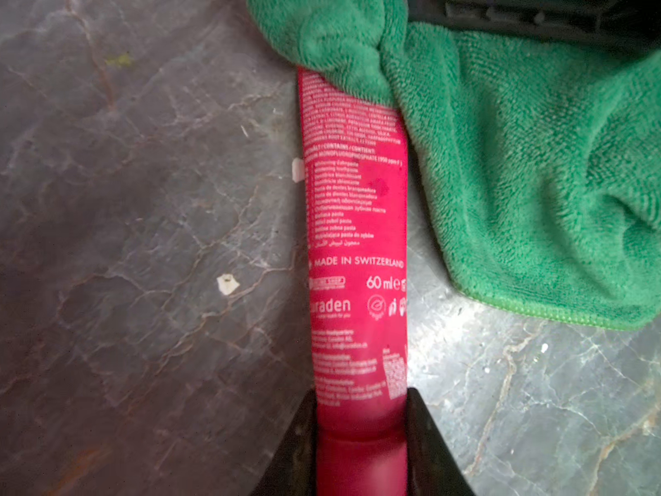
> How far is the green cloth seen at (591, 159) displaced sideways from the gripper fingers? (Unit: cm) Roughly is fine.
8 centimeters to the right
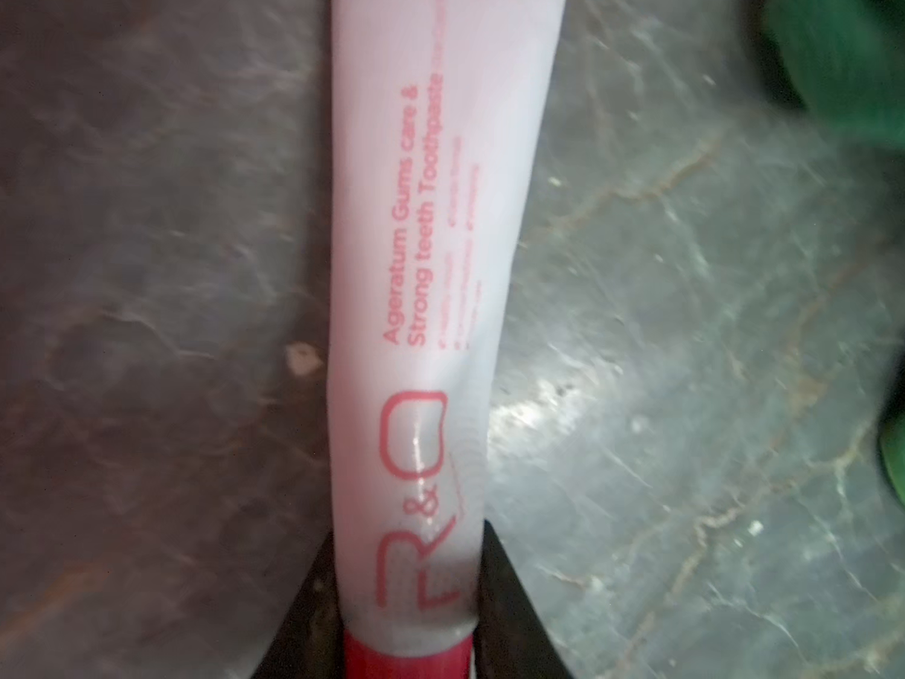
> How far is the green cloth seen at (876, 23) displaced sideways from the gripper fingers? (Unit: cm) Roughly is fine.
10 centimeters to the right
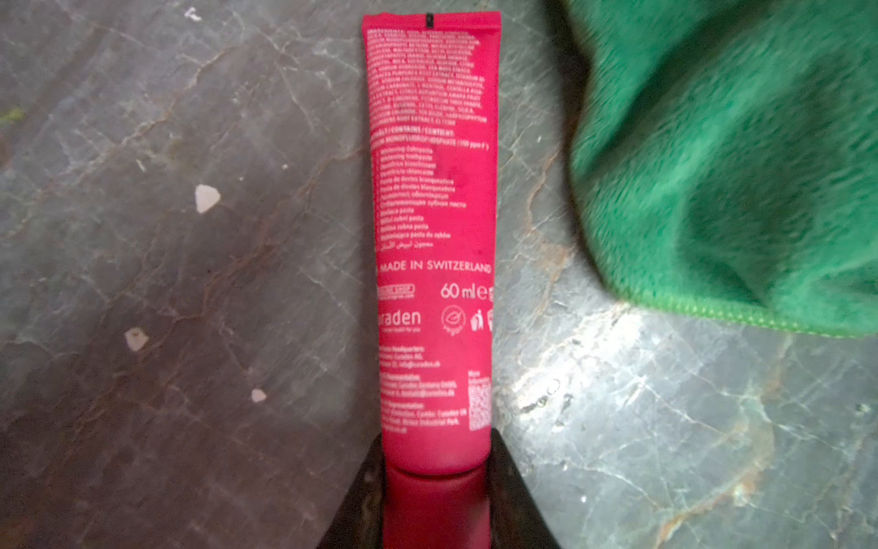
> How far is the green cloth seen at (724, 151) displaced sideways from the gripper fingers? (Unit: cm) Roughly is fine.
8 centimeters to the right
